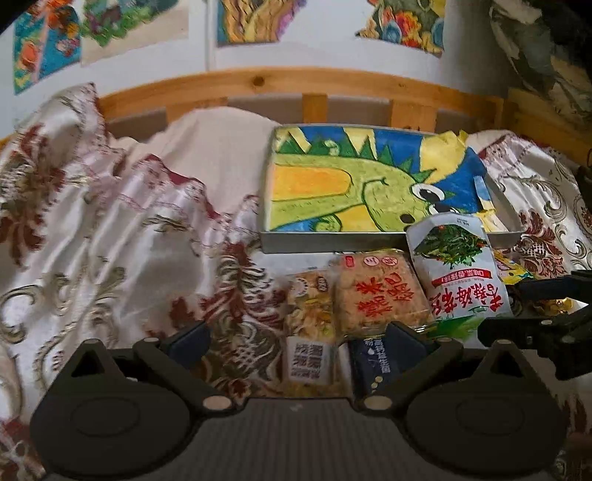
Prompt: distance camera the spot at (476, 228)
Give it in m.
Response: 0.241 meters

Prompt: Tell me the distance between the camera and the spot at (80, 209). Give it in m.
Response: 0.251 meters

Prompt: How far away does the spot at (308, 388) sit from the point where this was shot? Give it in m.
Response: 0.157 meters

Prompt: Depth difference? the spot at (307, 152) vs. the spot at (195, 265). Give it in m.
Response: 0.155 meters

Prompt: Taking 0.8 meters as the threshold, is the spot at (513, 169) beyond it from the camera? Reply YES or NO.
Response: NO

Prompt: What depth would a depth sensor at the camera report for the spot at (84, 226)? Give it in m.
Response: 0.249 meters

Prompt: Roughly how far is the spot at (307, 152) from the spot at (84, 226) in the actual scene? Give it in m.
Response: 0.350 meters

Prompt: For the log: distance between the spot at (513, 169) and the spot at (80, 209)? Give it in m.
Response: 0.694 meters

